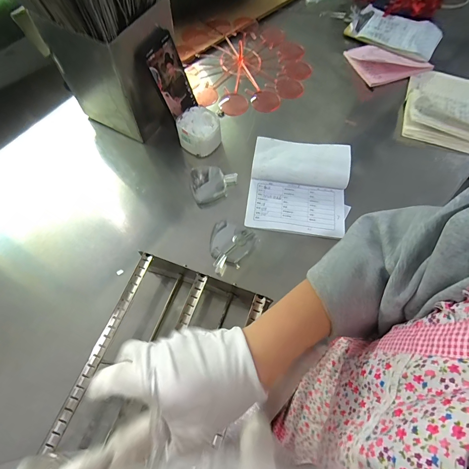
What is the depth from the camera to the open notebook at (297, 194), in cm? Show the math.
Edges: (247, 199), (347, 212)
True size across the view ≈ 18.6 cm
Apparent size = sqrt((347 - 247)^2 + (212 - 199)^2) = 101 px
Focal length ≈ 280 px
Distance from the camera = focal length * true size / apparent size = 280 * 18.6 / 101 = 51.6 cm
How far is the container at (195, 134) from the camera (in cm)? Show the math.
Edges: (199, 105), (199, 157)
True size across the view ≈ 10.2 cm
Apparent size = 157 - 105 = 52 px
Distance from the camera = focal length * true size / apparent size = 280 * 10.2 / 52 = 54.9 cm
